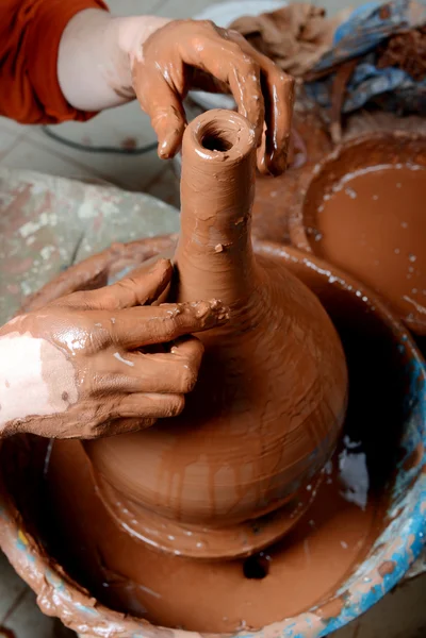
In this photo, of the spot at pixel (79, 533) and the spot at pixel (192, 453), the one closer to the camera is the spot at pixel (192, 453).
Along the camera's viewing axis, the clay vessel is 58.7 cm out.
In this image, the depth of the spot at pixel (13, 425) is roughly 55.4 cm.
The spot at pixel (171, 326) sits 52.5 cm from the camera.
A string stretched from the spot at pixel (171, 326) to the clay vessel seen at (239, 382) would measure 8.2 cm.
